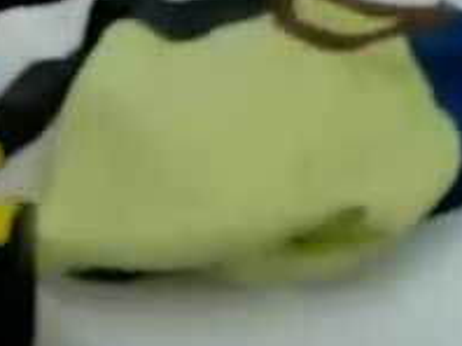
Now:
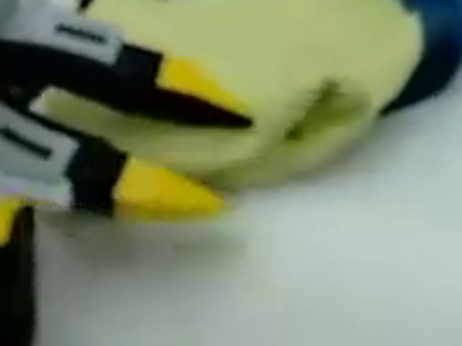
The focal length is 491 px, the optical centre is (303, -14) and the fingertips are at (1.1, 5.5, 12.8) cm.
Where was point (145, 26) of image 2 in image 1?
[150, 79]
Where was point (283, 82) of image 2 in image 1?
[301, 173]
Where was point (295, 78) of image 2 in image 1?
[314, 170]
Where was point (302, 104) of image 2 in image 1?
[322, 203]
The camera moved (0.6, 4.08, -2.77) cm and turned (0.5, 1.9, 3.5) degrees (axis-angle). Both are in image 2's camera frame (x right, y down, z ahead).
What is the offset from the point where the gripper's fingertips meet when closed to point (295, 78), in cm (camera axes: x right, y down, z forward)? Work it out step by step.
Match in image 1: (314, 170)
Lens distortion: small
Without the rotation = (314, 170) rotated by (-0.5, -1.9, -3.5) degrees = (309, 174)
Disparity in y = 174 - 78 = 96 px
Pixels from centre = 174 - (-14) = 188 px
Depth = (focal length · move down - pixels from centre · move ahead) / disparity = (491 · 4.08 - 188 · (-2.77)) / 96 = (2003.28 - (-520.76)) / 96 = 2524.04 / 96 = 26.3 cm
Right of the camera = (x - centre x) · depth / focal length = (295 - 303) · 26.3 / 491 = -0.4 cm
Down from the camera = (y - centre y) · depth / focal length = (78 - (-14)) · 26.3 / 491 = 4.9 cm
Offset = (right, down, depth) - fingertips = (-0.4, 4.9, 26.3) - (1.1, 5.5, 12.8) = (-1.5, -0.6, 13.5) cm
If I closed now, would that point be between the fingertips? no
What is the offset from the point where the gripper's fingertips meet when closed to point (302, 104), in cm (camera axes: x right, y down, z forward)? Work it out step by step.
Match in image 1: (322, 203)
Lens distortion: too large to triangulate
Depth ≈ 22.1 cm
Right of the camera = (x - centre x) · depth / focal length = (302 - 303) · 22.1 / 491 = 0.0 cm
Down from the camera = (y - centre y) · depth / focal length = (104 - (-14)) · 22.1 / 491 = 5.3 cm
Offset = (right, down, depth) - fingertips = (0.0, 5.3, 22.1) - (1.1, 5.5, 12.8) = (-1.1, -0.2, 9.3) cm
If I closed now, would that point be between the fingertips? no
